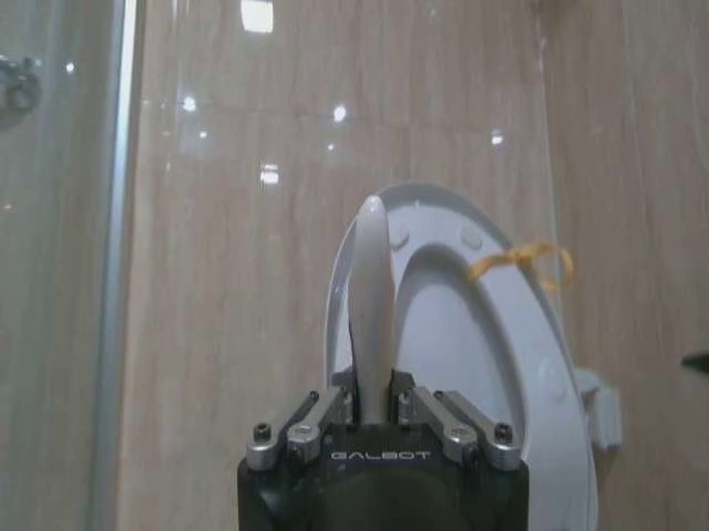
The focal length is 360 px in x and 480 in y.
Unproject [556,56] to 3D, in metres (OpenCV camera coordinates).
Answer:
(0.572, -0.454, 1.007)

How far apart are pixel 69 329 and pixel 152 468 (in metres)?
0.243

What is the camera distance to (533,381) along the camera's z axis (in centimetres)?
52.4

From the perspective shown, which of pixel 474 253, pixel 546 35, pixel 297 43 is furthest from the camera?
pixel 546 35

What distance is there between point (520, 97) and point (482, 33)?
174 millimetres

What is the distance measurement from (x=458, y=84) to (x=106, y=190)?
0.863 metres

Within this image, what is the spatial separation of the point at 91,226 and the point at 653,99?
3.764ft

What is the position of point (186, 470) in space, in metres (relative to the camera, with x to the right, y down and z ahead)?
(-0.323, 0.290, 0.696)

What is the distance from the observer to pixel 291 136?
34.41 inches

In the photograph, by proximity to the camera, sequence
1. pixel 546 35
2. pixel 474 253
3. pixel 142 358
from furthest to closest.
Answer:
pixel 546 35 → pixel 142 358 → pixel 474 253

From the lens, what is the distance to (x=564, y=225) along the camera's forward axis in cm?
95.4

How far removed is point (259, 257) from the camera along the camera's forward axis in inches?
31.91

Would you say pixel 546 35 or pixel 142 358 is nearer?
pixel 142 358

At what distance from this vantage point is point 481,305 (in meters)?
0.594

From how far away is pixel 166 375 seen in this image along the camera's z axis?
28.57 inches

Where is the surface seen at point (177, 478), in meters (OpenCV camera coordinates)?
(-0.337, 0.298, 0.690)

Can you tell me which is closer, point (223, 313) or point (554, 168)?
point (223, 313)

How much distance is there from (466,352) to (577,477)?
0.195 metres

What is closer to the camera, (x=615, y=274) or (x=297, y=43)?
(x=615, y=274)

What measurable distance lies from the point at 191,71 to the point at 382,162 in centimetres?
48.5

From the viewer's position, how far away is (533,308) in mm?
574

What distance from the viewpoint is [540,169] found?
983mm

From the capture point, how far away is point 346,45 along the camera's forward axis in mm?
934
